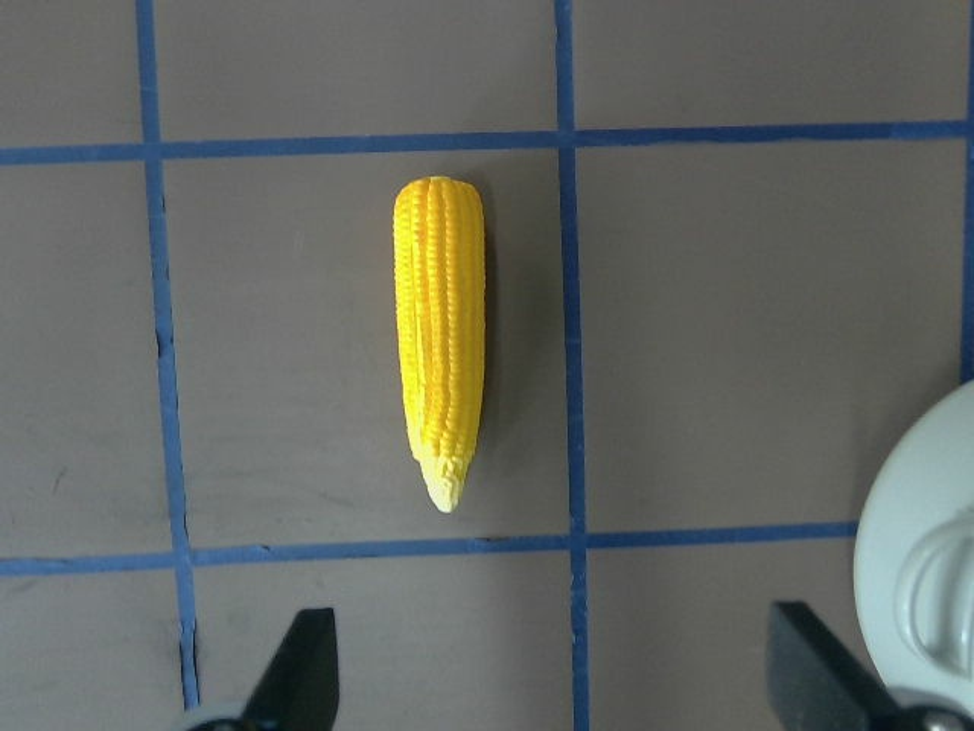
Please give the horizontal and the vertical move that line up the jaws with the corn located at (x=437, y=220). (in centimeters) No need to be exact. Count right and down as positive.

[-4, -11]

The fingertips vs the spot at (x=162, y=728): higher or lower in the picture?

higher

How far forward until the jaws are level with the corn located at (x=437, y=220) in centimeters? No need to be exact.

23

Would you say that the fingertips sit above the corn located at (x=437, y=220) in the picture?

no

